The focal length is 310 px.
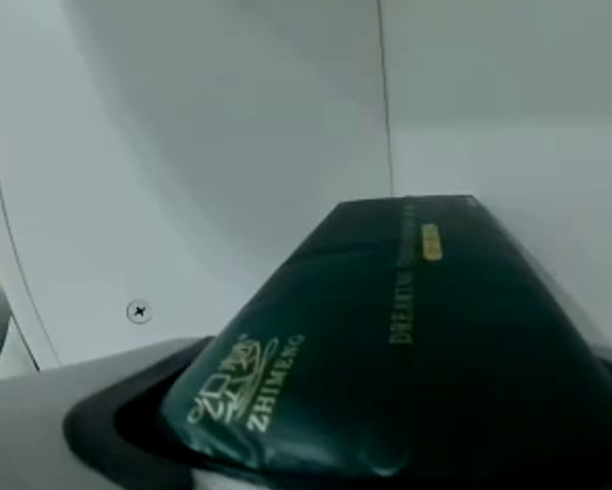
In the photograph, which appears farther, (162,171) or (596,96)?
(162,171)

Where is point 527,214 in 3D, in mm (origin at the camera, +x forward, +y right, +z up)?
(132, 111, 13)

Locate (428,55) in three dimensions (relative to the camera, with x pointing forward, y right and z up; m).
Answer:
(0.157, 0.070, 0.115)

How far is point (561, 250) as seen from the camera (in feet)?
0.396

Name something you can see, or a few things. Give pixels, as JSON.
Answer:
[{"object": "pack", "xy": [411, 337]}]

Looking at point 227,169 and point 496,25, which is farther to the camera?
point 227,169

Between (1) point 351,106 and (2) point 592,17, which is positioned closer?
(2) point 592,17

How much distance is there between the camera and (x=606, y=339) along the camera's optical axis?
110 mm

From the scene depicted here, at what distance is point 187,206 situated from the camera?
0.559ft

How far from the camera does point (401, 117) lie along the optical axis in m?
0.195

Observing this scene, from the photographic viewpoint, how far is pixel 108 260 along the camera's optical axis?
6.32 inches

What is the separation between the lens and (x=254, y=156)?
0.582 ft

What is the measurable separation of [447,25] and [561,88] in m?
0.079

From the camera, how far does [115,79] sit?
0.139 metres

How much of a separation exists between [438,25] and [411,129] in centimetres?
7.0

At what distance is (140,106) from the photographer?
148 millimetres

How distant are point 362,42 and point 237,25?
83 mm

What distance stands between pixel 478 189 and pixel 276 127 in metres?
0.123
